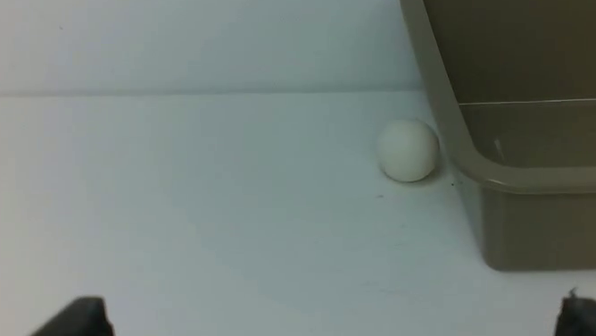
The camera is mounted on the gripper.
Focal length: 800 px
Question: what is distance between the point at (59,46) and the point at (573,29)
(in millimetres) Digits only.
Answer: 362

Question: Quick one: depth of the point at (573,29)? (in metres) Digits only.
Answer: 0.559

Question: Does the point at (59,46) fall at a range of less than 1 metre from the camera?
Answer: Yes.

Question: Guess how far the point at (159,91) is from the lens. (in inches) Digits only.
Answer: 23.7

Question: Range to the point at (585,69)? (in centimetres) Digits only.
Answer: 57.6

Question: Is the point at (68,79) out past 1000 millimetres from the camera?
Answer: No.

